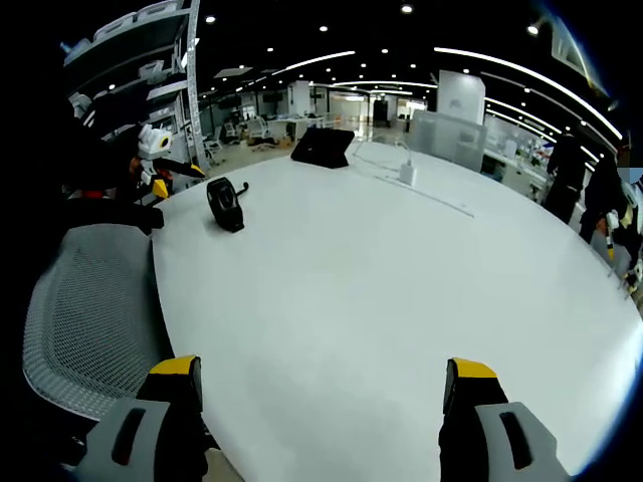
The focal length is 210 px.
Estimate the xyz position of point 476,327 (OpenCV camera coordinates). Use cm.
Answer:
(18.1, 8.6, 19.4)

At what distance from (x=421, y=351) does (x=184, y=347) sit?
0.830 feet

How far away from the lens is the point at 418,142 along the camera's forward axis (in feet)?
3.42

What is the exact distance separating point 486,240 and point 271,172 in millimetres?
595

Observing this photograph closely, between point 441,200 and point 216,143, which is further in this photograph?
point 216,143

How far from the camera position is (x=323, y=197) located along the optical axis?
1.468ft

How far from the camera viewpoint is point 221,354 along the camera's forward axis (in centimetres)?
18.3

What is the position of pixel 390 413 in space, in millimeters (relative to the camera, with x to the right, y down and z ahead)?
(57, 136, 140)

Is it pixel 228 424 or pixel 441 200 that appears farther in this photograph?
pixel 441 200

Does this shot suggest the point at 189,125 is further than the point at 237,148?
No

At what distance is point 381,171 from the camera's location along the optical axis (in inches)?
23.54

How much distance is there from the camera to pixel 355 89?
446.6cm

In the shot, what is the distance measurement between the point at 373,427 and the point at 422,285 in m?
0.18

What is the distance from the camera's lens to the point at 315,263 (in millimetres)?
287

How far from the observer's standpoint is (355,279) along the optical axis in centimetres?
26.3

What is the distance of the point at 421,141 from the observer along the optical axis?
1030 mm

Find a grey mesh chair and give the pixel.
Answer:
[91,321]

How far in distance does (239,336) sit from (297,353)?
0.07m
